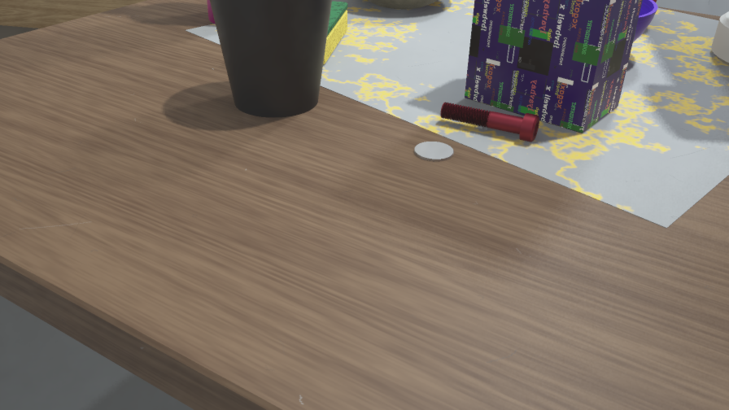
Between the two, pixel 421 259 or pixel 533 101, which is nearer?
pixel 421 259

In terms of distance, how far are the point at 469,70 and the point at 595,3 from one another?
108 millimetres

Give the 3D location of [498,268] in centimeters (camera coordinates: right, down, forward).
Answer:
(6.6, 3.1, 33.3)

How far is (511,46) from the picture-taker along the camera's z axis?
0.478 meters

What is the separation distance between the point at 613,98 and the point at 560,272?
0.718 ft

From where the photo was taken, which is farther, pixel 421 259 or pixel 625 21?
pixel 625 21

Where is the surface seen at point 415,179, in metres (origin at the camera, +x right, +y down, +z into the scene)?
(0.031, -0.016, 0.409)

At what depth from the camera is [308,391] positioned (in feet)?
0.855

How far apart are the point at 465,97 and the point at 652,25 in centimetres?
30.9

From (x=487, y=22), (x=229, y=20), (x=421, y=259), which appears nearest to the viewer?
(x=421, y=259)

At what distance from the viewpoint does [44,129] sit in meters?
0.457

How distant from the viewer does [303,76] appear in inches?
18.56

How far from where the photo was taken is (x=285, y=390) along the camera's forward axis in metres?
0.261

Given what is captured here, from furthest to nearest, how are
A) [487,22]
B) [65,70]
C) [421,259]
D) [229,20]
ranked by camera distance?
[65,70] → [487,22] → [229,20] → [421,259]

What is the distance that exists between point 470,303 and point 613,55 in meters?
0.247

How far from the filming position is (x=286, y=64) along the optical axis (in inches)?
18.05

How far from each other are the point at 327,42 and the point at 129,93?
16.9 cm

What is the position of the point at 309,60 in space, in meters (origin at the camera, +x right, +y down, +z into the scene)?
(-0.038, -0.100, 0.467)

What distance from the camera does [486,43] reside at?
0.490m

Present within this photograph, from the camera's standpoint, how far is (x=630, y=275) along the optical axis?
0.330 m

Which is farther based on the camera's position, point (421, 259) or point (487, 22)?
point (487, 22)

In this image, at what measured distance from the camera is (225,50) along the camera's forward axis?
0.466 m

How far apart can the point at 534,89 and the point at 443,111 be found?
6.8 cm
